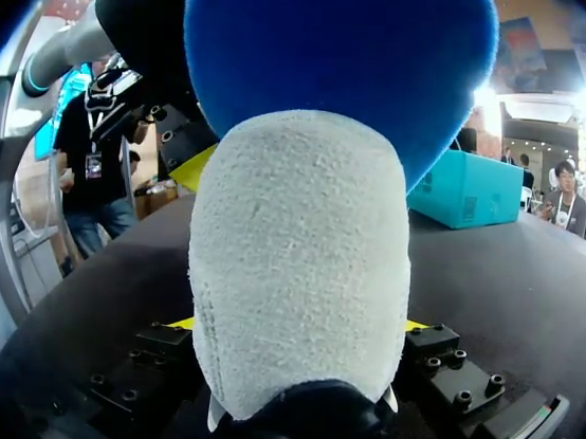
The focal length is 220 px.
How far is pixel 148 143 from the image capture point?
334.4 centimetres

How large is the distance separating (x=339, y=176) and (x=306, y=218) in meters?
0.012

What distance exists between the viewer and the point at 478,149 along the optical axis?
3719 mm

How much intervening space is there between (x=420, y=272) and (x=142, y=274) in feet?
1.065

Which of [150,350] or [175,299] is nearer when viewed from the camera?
[150,350]

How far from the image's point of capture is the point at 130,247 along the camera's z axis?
0.305m

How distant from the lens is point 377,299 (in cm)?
4.8

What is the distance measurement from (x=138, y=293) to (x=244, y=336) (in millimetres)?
212

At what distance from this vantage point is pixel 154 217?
1.589 ft

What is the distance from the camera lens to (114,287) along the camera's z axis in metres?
0.189

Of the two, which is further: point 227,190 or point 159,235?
point 159,235

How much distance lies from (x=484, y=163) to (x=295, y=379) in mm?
459

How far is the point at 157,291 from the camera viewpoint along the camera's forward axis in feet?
0.625

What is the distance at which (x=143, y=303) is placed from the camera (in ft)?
0.555

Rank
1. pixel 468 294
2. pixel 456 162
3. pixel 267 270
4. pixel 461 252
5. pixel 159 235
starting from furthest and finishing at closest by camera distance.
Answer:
pixel 159 235 → pixel 456 162 → pixel 461 252 → pixel 468 294 → pixel 267 270

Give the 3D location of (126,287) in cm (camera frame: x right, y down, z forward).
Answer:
(-19.0, 7.3, 19.2)

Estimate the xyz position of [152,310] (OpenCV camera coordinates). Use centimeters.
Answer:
(-12.8, 8.0, 16.1)

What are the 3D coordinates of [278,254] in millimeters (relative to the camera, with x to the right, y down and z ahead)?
(-3, 7, 47)

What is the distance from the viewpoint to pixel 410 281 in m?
0.196

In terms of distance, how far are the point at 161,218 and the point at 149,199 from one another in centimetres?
141.5

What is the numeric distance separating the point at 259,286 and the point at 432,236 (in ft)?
1.126

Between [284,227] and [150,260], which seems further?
[150,260]

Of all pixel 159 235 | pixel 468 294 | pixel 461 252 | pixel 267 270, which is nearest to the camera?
pixel 267 270
